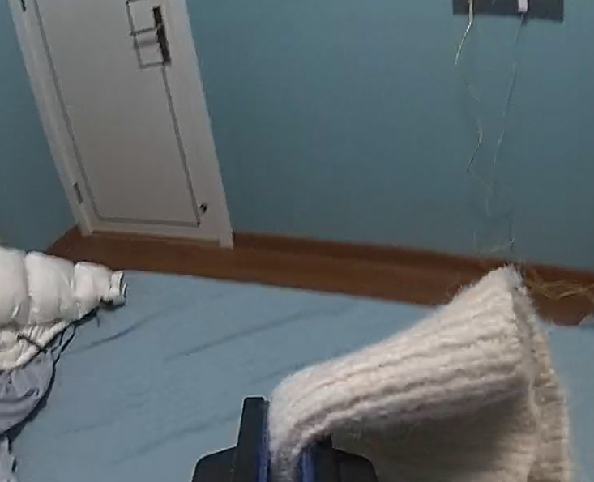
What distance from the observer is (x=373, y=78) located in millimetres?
1488

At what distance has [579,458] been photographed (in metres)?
0.534

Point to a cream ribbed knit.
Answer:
(442, 431)

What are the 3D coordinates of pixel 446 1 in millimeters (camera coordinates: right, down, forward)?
(423, -692, 1267)

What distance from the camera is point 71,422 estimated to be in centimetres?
76.0

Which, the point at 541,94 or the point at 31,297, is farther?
the point at 541,94

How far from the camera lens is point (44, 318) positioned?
37.22 inches

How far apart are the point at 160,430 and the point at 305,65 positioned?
122.3 cm

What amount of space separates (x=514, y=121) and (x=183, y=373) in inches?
45.98

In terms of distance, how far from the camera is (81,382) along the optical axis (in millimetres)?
850

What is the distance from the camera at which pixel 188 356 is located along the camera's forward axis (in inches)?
34.04

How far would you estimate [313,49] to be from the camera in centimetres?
151.0

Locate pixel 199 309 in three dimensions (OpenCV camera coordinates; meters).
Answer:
(-0.194, 0.136, 0.980)

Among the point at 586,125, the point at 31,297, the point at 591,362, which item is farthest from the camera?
the point at 586,125

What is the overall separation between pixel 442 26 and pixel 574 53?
38.8 cm

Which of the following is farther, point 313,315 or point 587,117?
point 587,117

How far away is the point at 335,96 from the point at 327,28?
227 mm

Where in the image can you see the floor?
(361,262)

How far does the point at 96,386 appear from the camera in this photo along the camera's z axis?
0.837 meters
